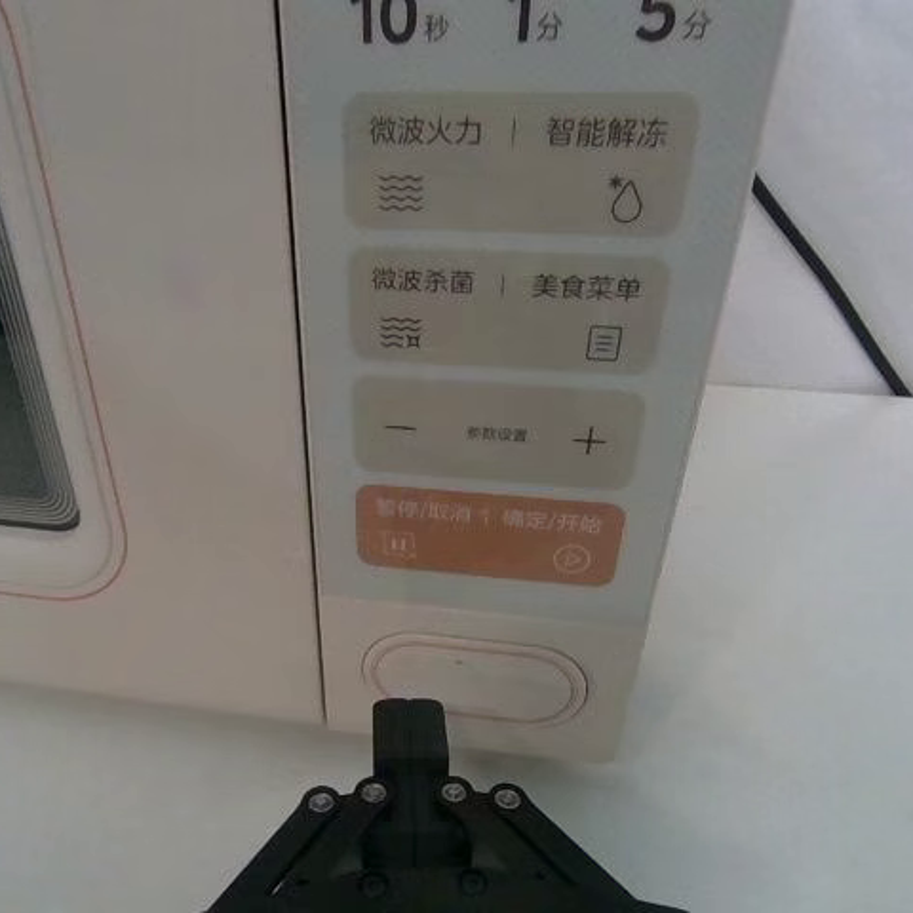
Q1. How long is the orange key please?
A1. about 0.060 m

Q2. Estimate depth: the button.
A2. about 0.194 m

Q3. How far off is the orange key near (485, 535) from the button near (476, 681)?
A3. about 0.047 m

